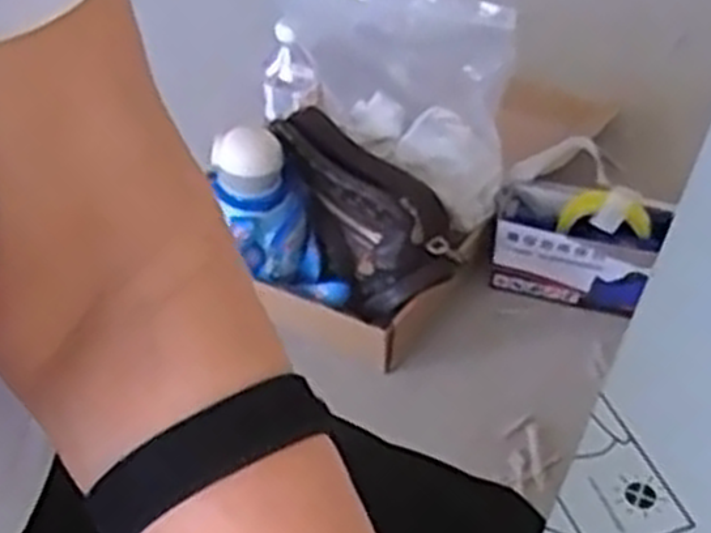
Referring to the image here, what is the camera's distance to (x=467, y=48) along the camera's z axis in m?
1.035

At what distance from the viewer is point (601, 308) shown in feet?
3.844

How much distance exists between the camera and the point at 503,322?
1202 millimetres

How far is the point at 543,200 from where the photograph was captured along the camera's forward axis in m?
1.192

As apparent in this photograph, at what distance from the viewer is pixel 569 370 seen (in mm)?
1137

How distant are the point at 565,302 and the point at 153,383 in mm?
942

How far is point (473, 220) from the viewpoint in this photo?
1178 mm

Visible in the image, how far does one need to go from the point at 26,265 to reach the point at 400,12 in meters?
0.831

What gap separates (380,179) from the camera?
1096 mm

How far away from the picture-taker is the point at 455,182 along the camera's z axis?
1163 mm

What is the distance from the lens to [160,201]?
0.295 meters

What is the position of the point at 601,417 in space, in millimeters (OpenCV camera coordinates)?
(118, 72, 490)

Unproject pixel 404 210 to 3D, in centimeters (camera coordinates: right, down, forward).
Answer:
(5.1, -5.5, 107.5)

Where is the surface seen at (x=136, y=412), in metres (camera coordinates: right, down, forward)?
(-0.063, 0.042, 0.297)
